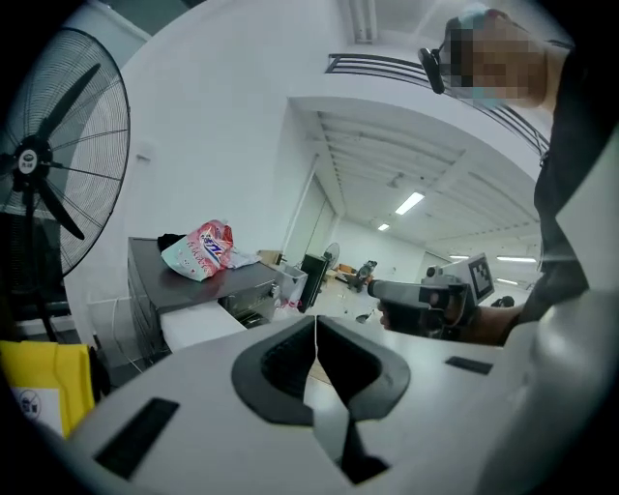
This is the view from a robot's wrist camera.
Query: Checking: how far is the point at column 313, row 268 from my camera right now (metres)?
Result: around 2.58 m
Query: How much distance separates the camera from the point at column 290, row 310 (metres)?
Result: around 1.55 m
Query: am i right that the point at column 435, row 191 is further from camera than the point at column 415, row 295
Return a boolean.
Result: true
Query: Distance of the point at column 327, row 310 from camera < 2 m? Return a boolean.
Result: false
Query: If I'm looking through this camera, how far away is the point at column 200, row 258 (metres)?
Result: around 0.40 m
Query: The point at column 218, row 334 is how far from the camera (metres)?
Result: around 0.29 m
